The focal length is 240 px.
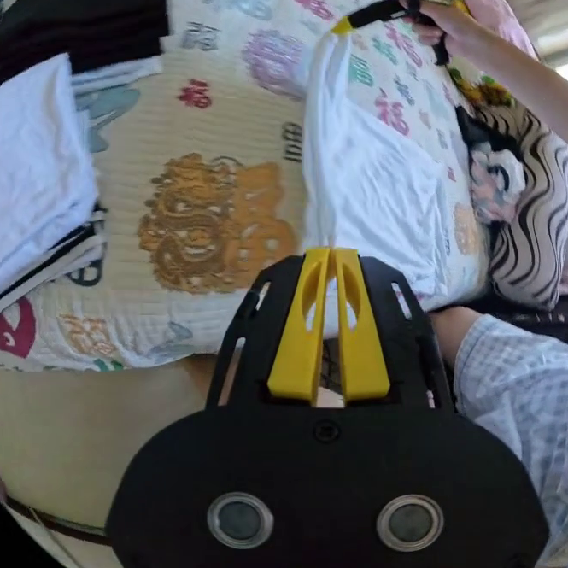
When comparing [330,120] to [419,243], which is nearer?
[330,120]

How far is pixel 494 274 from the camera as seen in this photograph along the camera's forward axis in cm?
62.0

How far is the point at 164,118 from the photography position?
0.231 metres

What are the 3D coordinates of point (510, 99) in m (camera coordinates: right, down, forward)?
(1.159, -0.946, 0.612)

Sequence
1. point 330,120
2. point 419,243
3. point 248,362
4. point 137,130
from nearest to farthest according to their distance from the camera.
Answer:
point 248,362 < point 137,130 < point 330,120 < point 419,243

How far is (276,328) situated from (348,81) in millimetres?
499

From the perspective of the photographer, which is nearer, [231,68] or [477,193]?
[231,68]

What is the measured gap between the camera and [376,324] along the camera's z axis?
78 mm

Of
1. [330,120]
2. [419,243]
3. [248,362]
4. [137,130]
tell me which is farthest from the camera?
[419,243]

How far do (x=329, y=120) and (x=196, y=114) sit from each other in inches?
8.18

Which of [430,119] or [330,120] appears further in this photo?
[430,119]

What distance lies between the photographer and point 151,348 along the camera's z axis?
0.254 metres

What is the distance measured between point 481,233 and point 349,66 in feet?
2.276

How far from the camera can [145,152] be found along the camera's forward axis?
0.747 feet

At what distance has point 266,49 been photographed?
0.274 metres

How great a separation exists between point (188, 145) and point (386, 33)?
28.57 inches

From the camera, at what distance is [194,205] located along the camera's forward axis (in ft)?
0.853

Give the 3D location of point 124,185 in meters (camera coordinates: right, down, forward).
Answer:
(-0.181, -0.096, 0.222)

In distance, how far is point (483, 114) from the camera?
2.320ft

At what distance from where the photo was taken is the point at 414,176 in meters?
0.429

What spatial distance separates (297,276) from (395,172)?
0.421m

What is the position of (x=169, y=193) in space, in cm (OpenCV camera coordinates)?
(-13.3, -9.5, 24.5)

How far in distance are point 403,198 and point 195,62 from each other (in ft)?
1.432
